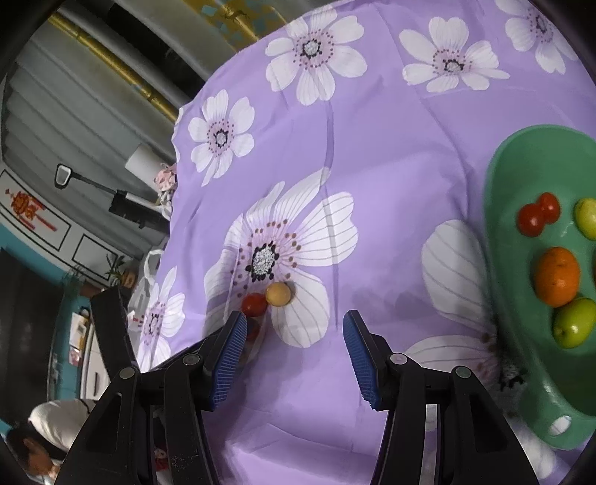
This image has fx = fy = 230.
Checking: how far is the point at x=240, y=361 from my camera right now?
9.3 in.
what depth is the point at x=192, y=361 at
2.9 in.
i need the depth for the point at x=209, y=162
22.6 in.
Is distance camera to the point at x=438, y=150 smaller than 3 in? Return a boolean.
False
